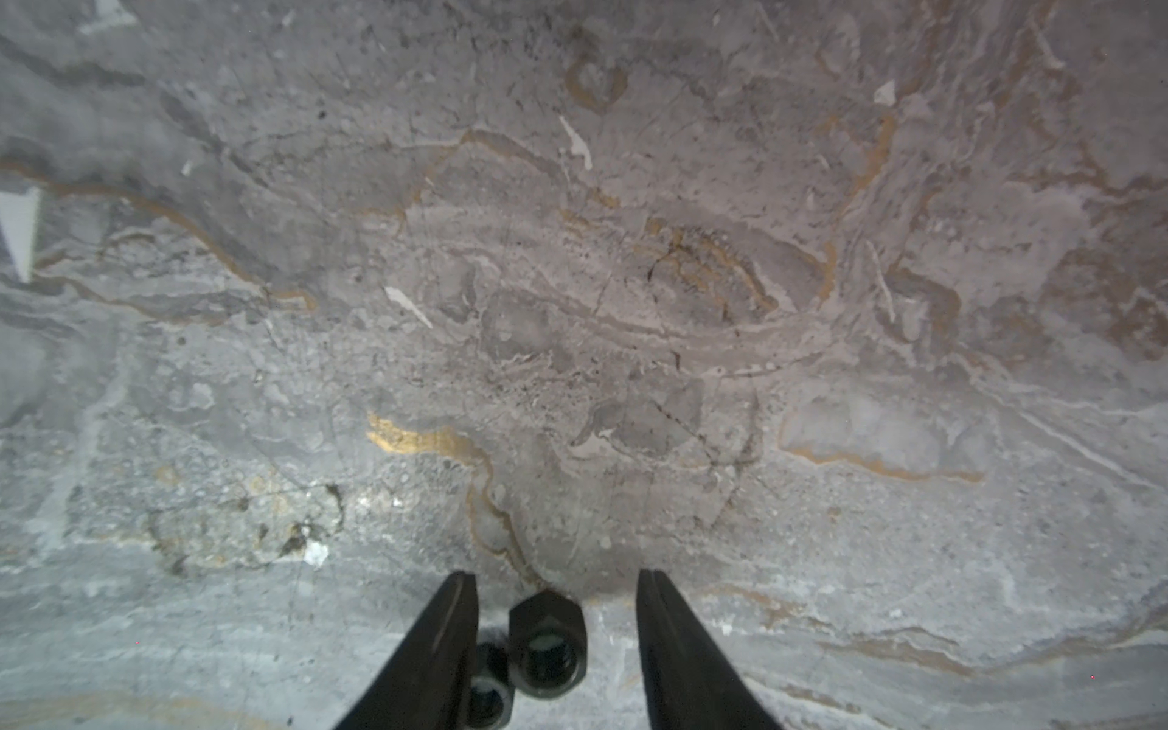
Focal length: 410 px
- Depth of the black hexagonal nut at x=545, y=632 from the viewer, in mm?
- Approximately 109 mm.
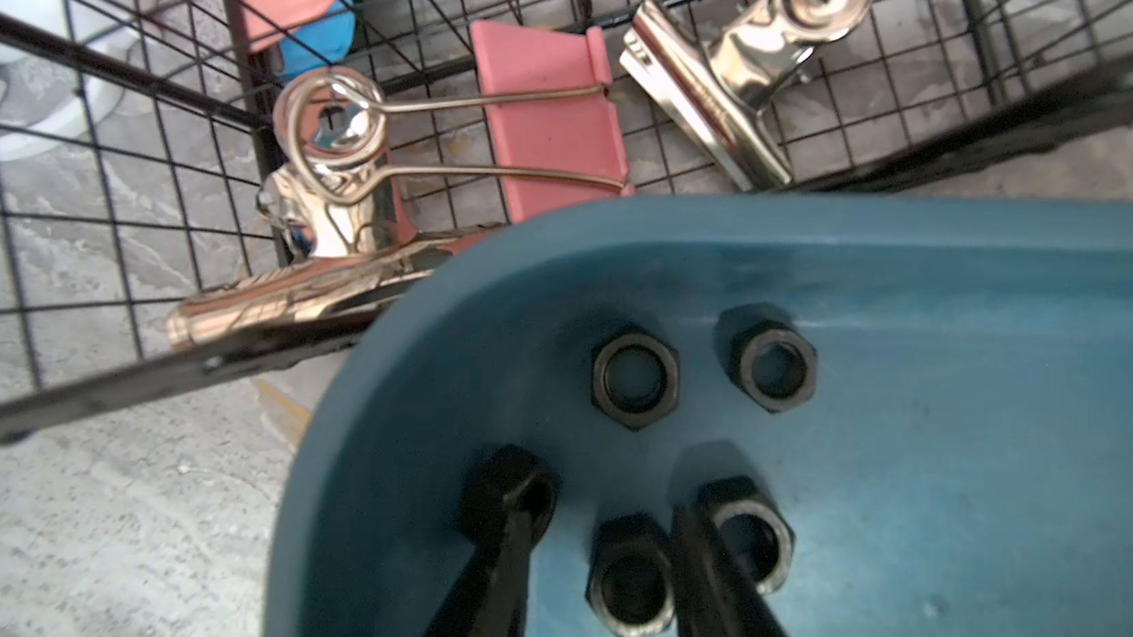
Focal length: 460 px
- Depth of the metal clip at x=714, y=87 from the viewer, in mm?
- Approximately 106 mm.
